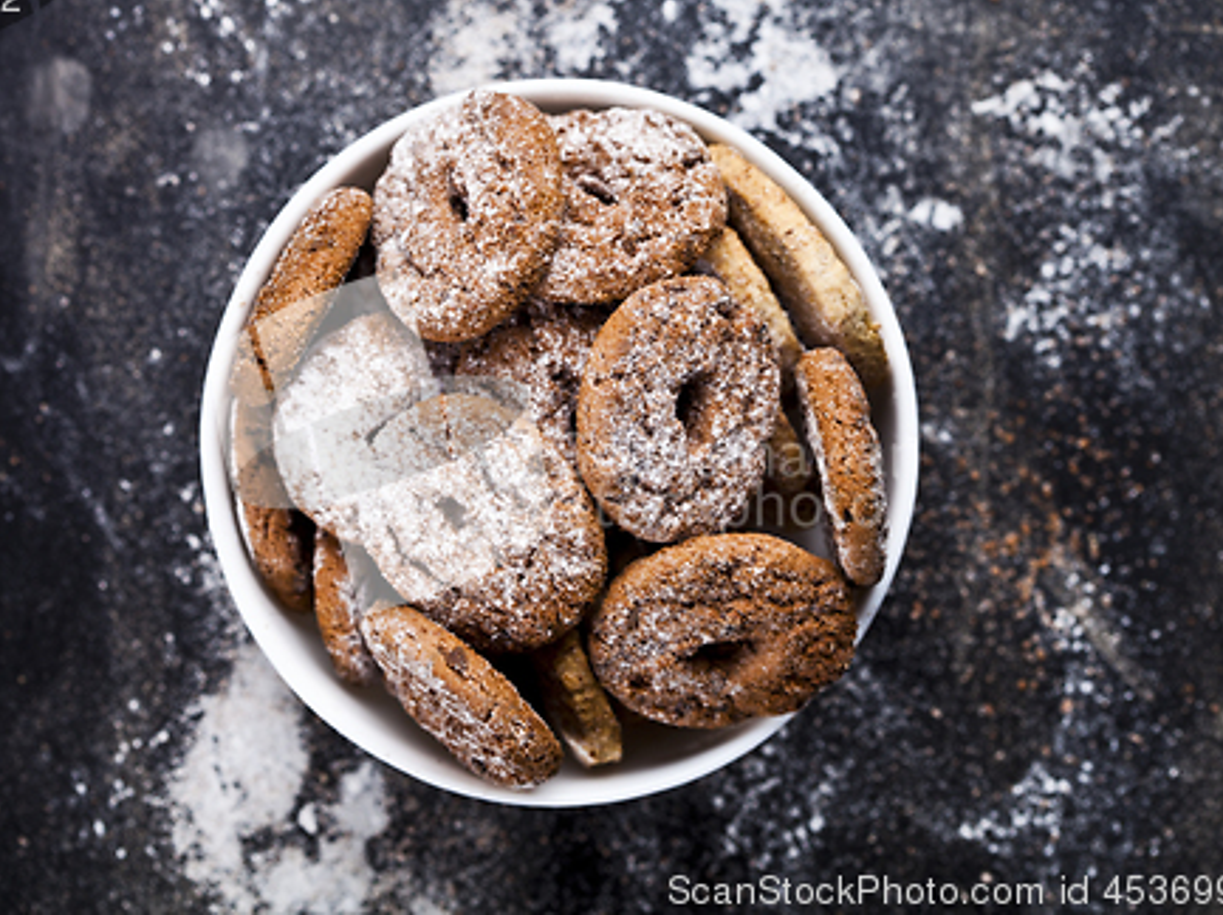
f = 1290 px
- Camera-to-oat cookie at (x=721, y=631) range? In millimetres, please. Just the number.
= 303
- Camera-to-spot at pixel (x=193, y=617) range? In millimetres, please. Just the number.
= 395
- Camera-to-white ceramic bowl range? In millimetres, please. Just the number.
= 329
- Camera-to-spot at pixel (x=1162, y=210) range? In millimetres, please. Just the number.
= 395
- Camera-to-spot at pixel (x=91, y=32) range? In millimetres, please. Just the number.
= 395
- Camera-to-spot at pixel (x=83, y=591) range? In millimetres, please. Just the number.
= 399
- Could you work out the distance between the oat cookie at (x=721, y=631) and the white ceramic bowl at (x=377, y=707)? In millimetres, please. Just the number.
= 91
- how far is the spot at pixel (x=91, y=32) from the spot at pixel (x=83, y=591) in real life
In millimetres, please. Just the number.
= 172
